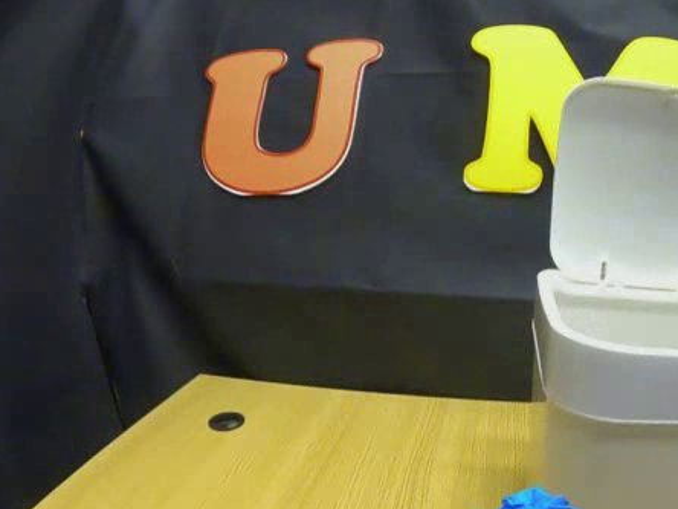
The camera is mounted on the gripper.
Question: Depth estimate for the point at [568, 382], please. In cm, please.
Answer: 20.9 cm

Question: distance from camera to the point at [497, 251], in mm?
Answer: 640 mm

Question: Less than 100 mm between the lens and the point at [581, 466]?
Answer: No

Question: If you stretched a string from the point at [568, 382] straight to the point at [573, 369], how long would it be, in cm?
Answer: 1.0 cm

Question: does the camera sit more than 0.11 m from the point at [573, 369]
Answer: Yes

